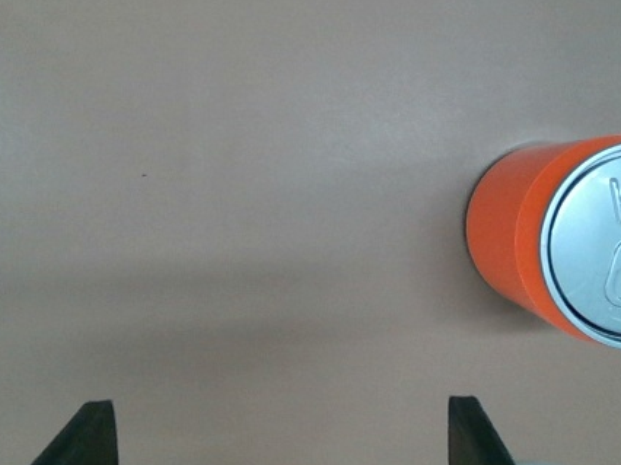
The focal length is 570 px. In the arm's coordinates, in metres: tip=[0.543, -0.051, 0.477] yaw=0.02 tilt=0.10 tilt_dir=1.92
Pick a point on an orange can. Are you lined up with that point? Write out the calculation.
Orange can: at (615, 236)
Where the gripper would land: (320, 245)
Offset right in the picture ≈ 0.236 m
Offset up in the picture ≈ 0.025 m
Picture right, in the arm's axes = (cos(yaw), sin(yaw)) = (cos(0.02), sin(0.02)) = (1.000, 0.020)
Picture up, in the arm's axes = (-sin(yaw), cos(yaw)) = (-0.020, 1.000)
Move = offset right × picture right + offset up × picture up = 0.236 × (1.000, 0.020) + 0.025 × (-0.020, 1.000) = (0.235, 0.030) m
Goal = tip + move = (0.543, -0.051) + (0.235, 0.030) = (0.778, -0.021) m
Distance to move = √(0.235² + 0.030²) = 0.237 m
Lined up (within 0.02 m)? 0.237 ≥ 0.02, so no
